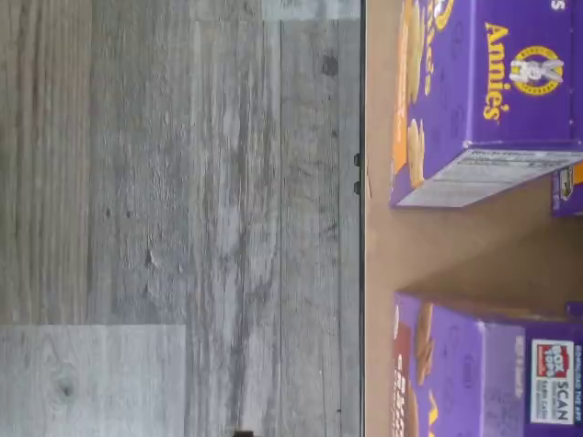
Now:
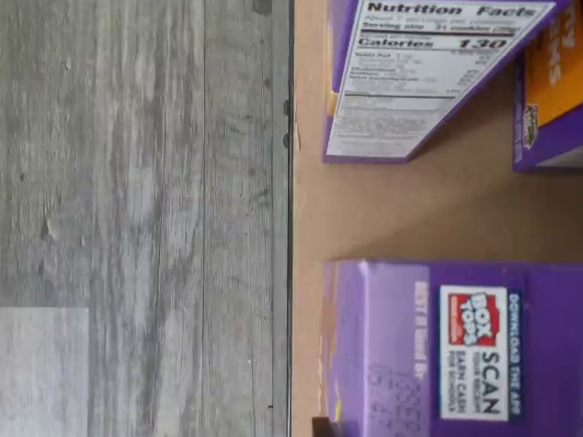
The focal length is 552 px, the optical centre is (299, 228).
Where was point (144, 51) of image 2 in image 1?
[230, 108]
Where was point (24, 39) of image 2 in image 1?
[128, 97]
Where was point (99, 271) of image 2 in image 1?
[194, 294]
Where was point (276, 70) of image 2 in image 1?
[342, 123]
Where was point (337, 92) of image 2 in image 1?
[428, 178]
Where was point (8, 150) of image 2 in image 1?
[117, 192]
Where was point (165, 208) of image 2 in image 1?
[248, 240]
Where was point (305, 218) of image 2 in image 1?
[376, 254]
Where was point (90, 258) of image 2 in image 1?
[186, 283]
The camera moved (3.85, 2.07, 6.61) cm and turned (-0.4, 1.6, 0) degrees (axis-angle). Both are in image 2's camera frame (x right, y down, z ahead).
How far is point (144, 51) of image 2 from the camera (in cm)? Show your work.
Match in image 1: (230, 108)
Lens distortion: small
Without the rotation = (230, 108) rotated by (0.4, -1.6, 0) degrees = (214, 103)
Parallax in x = 214 − 144 = 70 px
Pixels from centre = 214 − 299 = -85 px
Depth = (focal length × move right − pixels from centre × move ahead) / parallax = (552 × 3.85 − (-85) × 6.61) / 70 = (2125.2 − (-561.85)) / 70 = 2687.05 / 70 = 38.4 cm
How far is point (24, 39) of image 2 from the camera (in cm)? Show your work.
Match in image 1: (128, 97)
Lens distortion: small
Without the rotation = (128, 97) rotated by (0.4, -1.6, 0) degrees = (111, 92)
Parallax in x = 111 − 24 = 87 px
Pixels from centre = 111 − 299 = -188 px
Depth = (focal length × move right − pixels from centre × move ahead) / parallax = (552 × 3.85 − (-188) × 6.61) / 87 = (2125.2 − (-1242.68)) / 87 = 3367.88 / 87 = 38.7 cm
